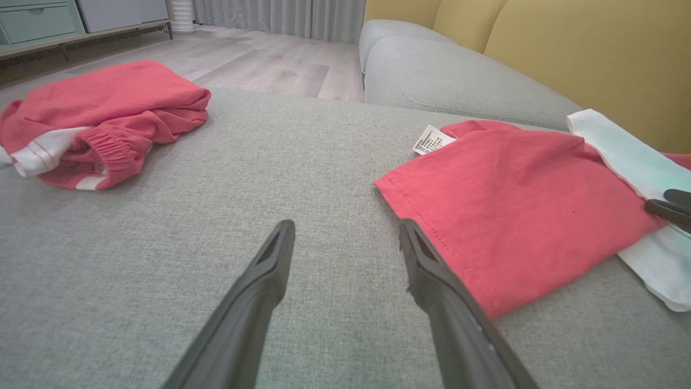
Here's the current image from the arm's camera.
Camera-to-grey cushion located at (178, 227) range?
167 millimeters
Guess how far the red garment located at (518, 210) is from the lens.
190 millimeters
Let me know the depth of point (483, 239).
163 millimeters
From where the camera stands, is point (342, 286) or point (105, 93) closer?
Point (342, 286)
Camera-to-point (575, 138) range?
236 millimeters
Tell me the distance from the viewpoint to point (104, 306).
129 millimeters
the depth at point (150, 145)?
214 millimeters
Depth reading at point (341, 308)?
142 millimeters
